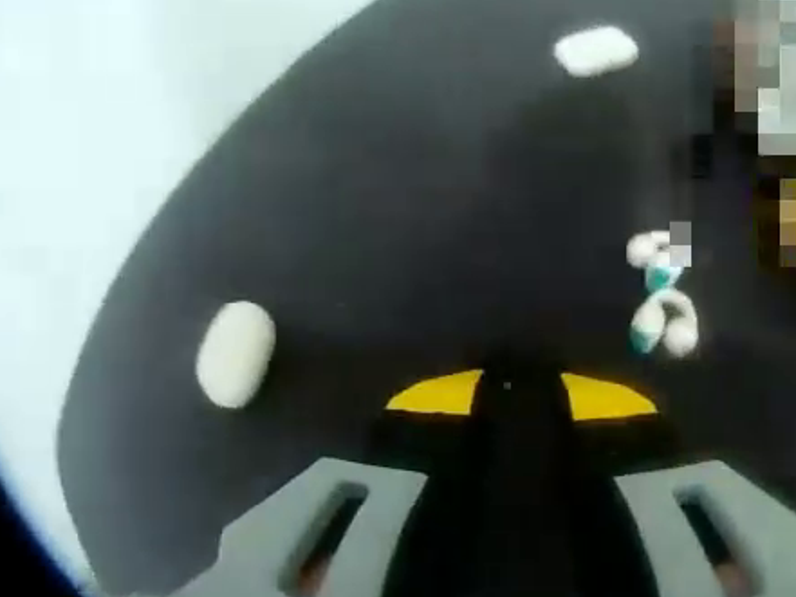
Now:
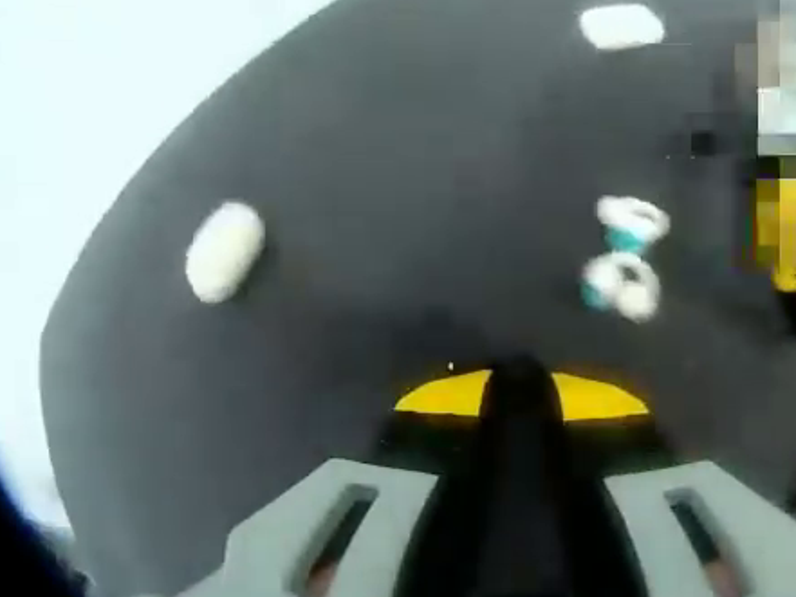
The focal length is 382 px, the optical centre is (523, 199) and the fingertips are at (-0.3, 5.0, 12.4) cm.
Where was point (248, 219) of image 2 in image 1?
[257, 314]
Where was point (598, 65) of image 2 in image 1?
[576, 94]
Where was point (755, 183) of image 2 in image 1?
[761, 187]
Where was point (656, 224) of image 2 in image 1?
[675, 252]
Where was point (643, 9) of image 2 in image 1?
[615, 30]
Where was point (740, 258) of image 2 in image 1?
[765, 268]
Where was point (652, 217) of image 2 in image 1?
[674, 246]
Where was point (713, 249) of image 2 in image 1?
[739, 264]
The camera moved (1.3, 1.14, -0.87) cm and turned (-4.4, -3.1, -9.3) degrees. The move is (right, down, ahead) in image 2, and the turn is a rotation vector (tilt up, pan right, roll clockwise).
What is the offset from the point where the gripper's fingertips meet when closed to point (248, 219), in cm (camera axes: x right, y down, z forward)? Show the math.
Same point in image 1: (257, 314)
Lens distortion: too large to triangulate
Depth by eye ≈ 18.0 cm
Right of the camera ≈ -16.0 cm
Down from the camera ≈ 1.2 cm
Offset = (right, down, depth) - fingertips = (-16.0, 1.2, 18.0) - (-0.3, 5.0, 12.4) = (-15.7, -3.8, 5.6) cm
Between the fingers? no
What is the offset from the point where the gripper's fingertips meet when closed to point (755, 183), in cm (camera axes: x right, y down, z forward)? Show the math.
Same point in image 1: (761, 187)
Lens distortion: too large to triangulate
Depth by eye ≈ 17.6 cm
Right of the camera ≈ 12.3 cm
Down from the camera ≈ -0.9 cm
Offset = (right, down, depth) - fingertips = (12.3, -0.9, 17.6) - (-0.3, 5.0, 12.4) = (12.6, -5.9, 5.2) cm
Between the fingers? no
